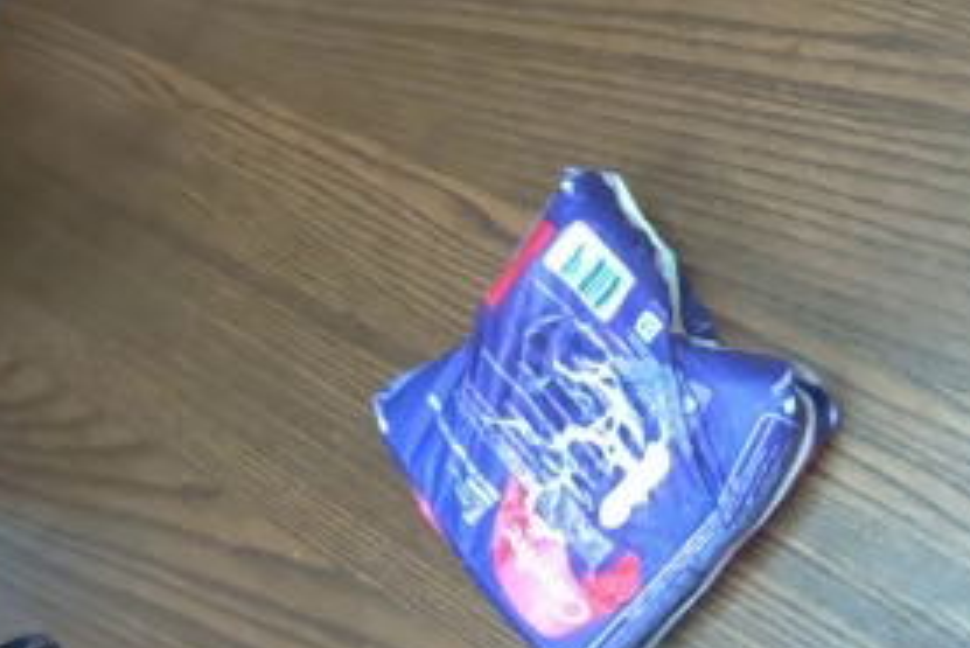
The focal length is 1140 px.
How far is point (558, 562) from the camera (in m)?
0.365
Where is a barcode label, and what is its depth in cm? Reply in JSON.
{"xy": [586, 267], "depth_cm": 38.7}
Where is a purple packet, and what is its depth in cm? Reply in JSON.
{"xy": [604, 443], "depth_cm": 36.5}
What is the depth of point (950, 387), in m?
0.394
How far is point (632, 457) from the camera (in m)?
0.361
